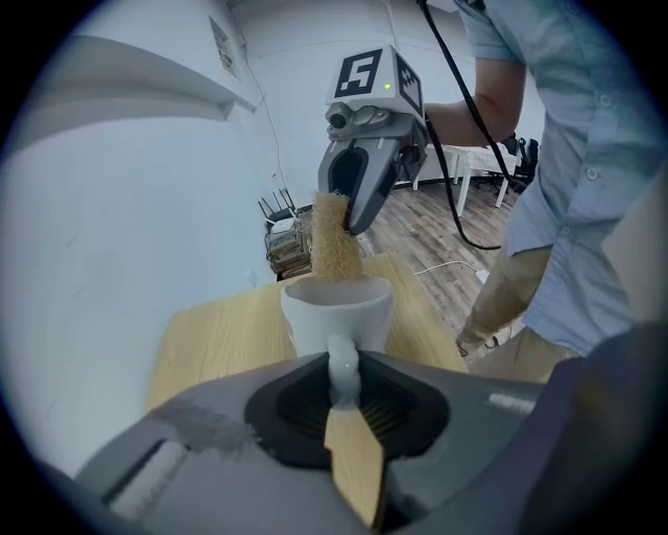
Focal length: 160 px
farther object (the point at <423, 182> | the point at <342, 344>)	the point at <423, 182>
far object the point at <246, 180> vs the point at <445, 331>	the point at <246, 180>
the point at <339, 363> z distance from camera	8.9 cm
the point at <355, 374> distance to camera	8.5 cm
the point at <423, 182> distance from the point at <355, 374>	242.9 cm
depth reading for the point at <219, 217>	69.1 cm
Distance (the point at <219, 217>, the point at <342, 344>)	90.5 cm
